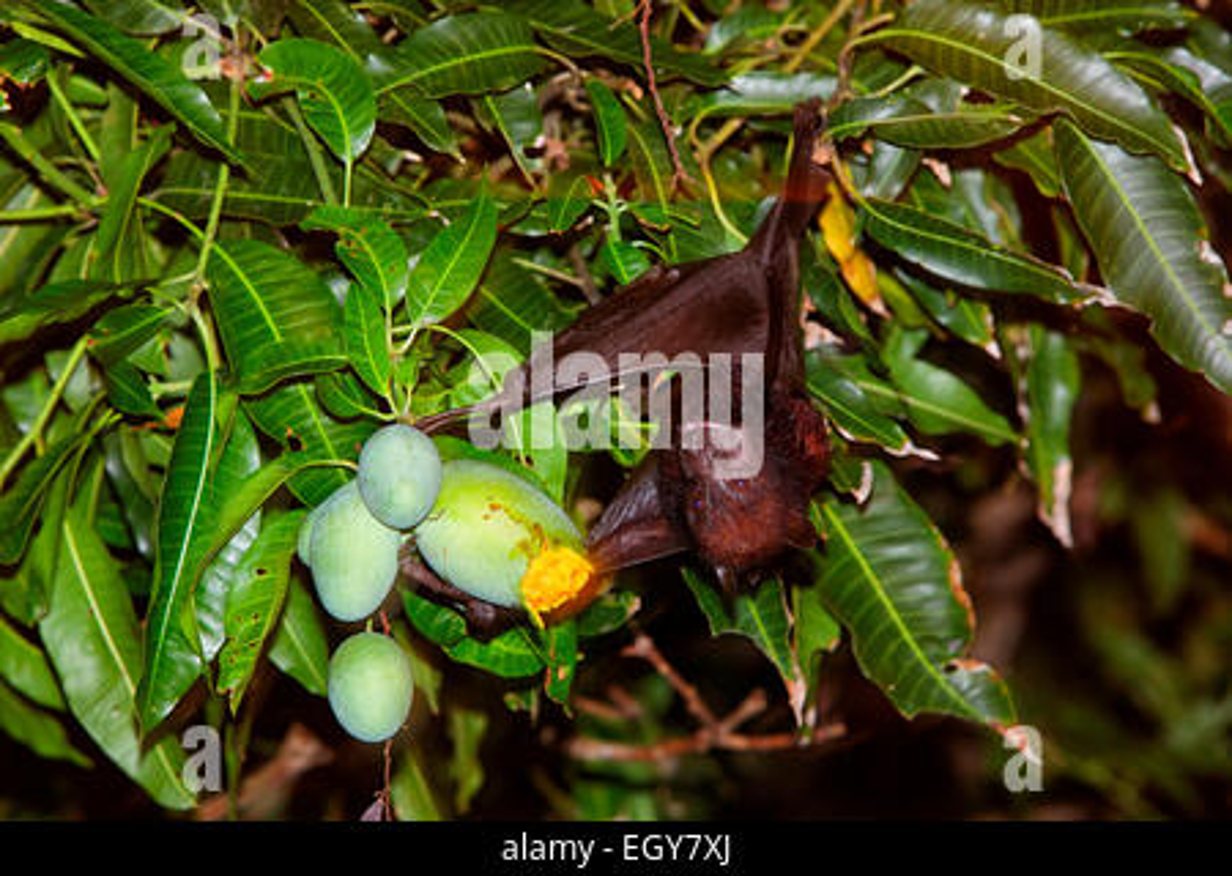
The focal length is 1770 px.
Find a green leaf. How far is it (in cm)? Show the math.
Location: (179, 554)
Opposite edges: (154, 726), (206, 373)
Span in the image = √((206 − 154)² + (726 − 373)²) = 357 px
Physical span ≈ 20.7 cm
Distance from the camera = focal length × physical span ÷ span in the image = 1770 × 20.7 ÷ 357 = 102.6 cm
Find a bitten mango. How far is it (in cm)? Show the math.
Location: (502, 537)
Opposite edges: (436, 499), (581, 587)
Span in the image = √((581 − 436)² + (587 − 499)²) = 170 px
Physical span ≈ 9.1 cm
Distance from the camera = focal length × physical span ÷ span in the image = 1770 × 9.1 ÷ 170 = 94.7 cm
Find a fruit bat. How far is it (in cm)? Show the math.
Location: (699, 447)
Opposite edges: (579, 606), (819, 108)
Span in the image = √((819 − 579)² + (606 − 108)²) = 553 px
Physical span ≈ 32.8 cm
Distance from the camera = focal length × physical span ÷ span in the image = 1770 × 32.8 ÷ 553 = 105.0 cm
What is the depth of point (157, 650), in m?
1.023
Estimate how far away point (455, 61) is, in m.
1.123
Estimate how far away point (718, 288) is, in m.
1.067
